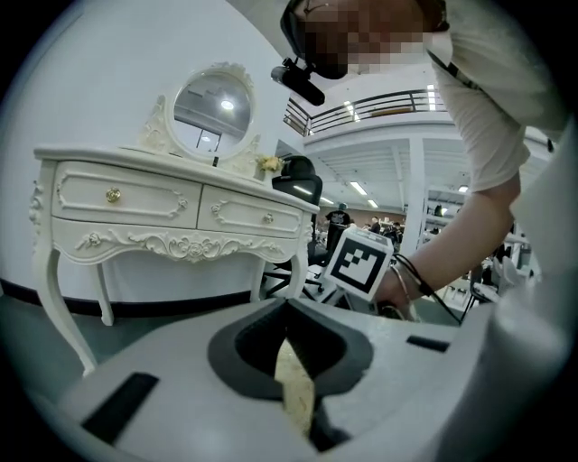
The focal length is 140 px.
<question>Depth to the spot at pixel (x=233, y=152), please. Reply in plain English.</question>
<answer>The camera is 67.2 centimeters from the spot at pixel (x=233, y=152).</answer>
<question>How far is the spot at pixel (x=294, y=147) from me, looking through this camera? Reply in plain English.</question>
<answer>It's 291.4 centimeters away.</answer>
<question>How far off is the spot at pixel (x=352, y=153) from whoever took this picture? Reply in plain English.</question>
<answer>Its depth is about 295.5 centimeters.</answer>
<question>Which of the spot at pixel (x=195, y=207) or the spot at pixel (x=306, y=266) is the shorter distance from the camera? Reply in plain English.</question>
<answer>The spot at pixel (x=195, y=207) is closer to the camera.</answer>
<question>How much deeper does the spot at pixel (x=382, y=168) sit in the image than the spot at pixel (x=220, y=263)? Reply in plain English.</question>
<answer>It's 226.7 centimeters farther away.</answer>
